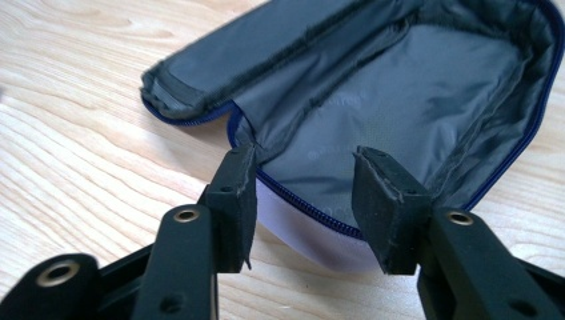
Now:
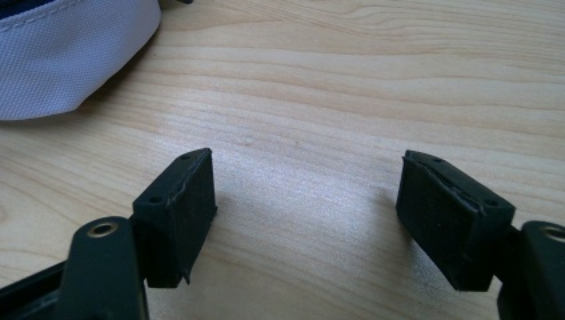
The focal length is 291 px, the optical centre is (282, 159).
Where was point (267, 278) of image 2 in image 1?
out of view
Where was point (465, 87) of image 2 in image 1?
out of view
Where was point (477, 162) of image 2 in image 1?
out of view
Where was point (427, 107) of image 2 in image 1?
out of view
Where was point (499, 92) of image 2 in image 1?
out of view
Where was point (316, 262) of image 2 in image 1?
out of view
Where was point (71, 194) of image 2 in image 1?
out of view
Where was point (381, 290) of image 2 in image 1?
out of view
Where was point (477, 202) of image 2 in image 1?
on the gripper
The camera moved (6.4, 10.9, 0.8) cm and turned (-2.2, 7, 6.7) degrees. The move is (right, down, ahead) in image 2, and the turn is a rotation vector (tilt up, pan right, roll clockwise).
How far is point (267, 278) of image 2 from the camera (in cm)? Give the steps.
Same point in image 1: out of view, so can't triangulate
Depth by eye ≈ 9.3 cm
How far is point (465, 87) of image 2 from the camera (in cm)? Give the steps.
Same point in image 1: out of view, so can't triangulate
Depth by eye ≈ 13.2 cm
